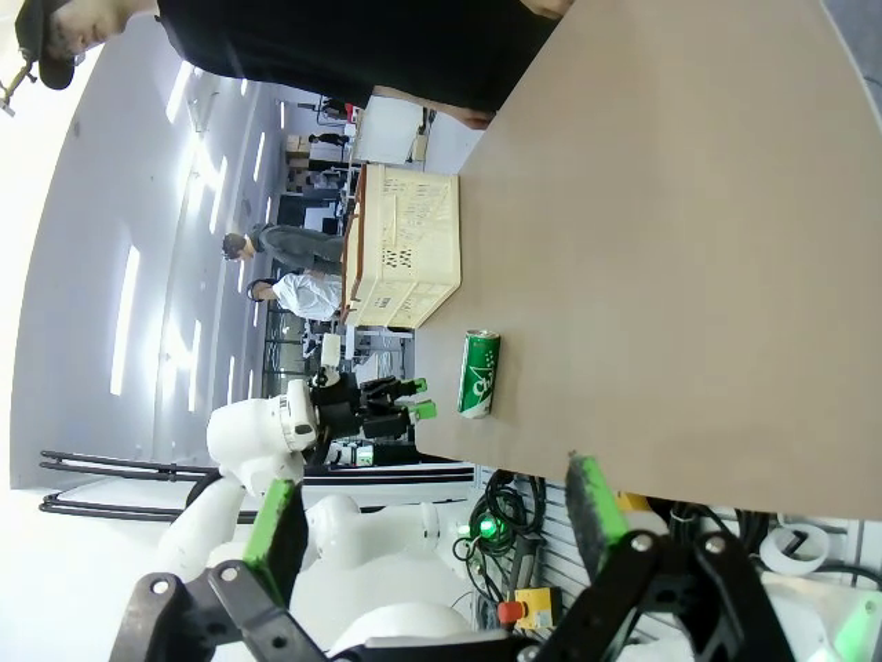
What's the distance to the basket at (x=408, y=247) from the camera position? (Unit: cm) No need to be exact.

94

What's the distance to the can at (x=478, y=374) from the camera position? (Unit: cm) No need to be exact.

77

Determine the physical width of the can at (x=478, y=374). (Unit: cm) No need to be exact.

5

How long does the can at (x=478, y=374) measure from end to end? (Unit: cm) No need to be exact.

15

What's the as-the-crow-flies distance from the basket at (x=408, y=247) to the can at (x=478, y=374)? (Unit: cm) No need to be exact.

31

